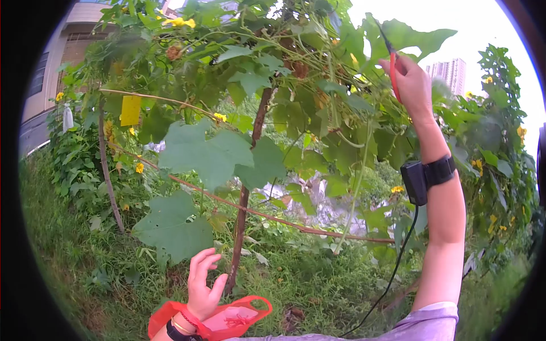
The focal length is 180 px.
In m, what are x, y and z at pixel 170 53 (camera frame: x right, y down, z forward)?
(-0.225, -0.220, 0.233)

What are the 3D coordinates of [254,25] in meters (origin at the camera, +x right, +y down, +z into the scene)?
(-0.097, -0.444, 0.411)

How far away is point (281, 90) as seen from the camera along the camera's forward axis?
0.687 meters

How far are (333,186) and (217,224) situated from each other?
65.6 centimetres

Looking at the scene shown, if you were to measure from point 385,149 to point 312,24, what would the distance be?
0.504 meters

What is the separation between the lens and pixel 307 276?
1.421 m

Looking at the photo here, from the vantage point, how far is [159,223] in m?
0.285

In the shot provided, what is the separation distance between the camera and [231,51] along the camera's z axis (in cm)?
29.0

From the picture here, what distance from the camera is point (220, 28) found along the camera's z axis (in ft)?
1.364

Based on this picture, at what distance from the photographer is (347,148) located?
0.694m

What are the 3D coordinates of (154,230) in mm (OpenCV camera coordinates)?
(-267, 131, 267)

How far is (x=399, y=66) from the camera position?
20.9 cm

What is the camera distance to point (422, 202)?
204 mm

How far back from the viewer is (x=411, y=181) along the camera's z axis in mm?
207
